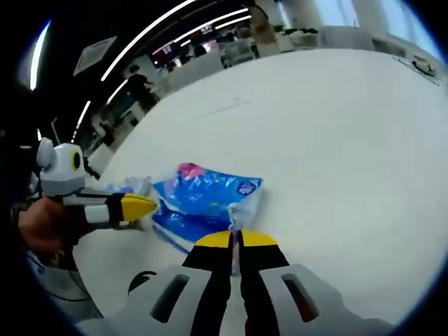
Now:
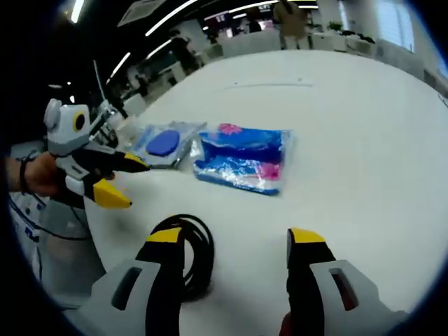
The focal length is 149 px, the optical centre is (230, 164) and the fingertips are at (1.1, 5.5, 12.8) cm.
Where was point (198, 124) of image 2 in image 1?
[144, 177]
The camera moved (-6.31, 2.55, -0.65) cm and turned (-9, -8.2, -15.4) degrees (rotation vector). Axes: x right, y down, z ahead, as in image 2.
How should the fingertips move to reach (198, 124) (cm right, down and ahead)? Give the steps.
Same point in image 1: (144, 177)
Lens distortion: too large to triangulate
Depth by eye ≈ 29.4 cm
Right of the camera ≈ -6.6 cm
Down from the camera ≈ -8.3 cm
From the fingertips = (right, down, depth) - fingertips = (-6.6, -8.3, 29.4) - (1.1, 5.5, 12.8) = (-7.7, -13.8, 16.6) cm
Between the fingers? no
